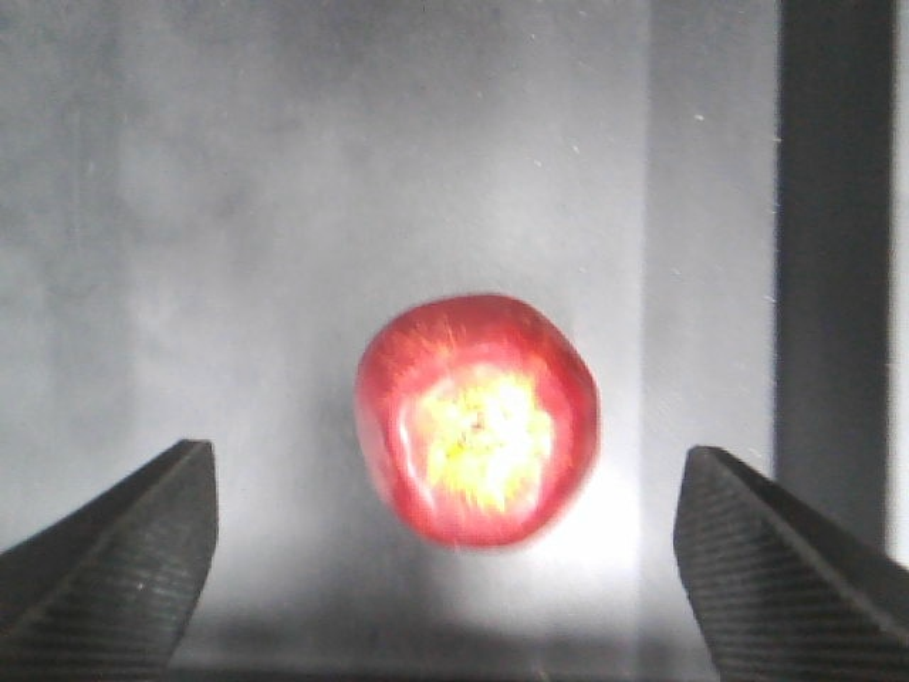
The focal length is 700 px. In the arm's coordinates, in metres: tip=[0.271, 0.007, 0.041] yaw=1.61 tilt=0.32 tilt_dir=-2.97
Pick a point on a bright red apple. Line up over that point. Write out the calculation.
Bright red apple: pixel (477, 412)
Going straight down, the gripper lands at: (463, 424)
Gap right in the picture ≈ 0.003 m
Gap up in the picture ≈ 0.003 m
Picture right, in the arm's axes = (cos(yaw), sin(yaw)) = (cos(1.61), sin(1.61)) = (-0.039, 0.999)
Picture up, in the arm's axes = (-sin(yaw), cos(yaw)) = (-0.999, -0.039)
Move = gap right · picture right + gap up · picture up = 0.003 · (-0.039, 0.999) + 0.003 · (-0.999, -0.039) = (-0.003, 0.003) m
New position = tip + move = (0.271, 0.007) + (-0.003, 0.003) = (0.268, 0.010) m
Length of the move = √((-0.003)² + 0.003²) = 0.004 m
Lined up already (within 0.02 m)? 0.004 < 0.02, so yes
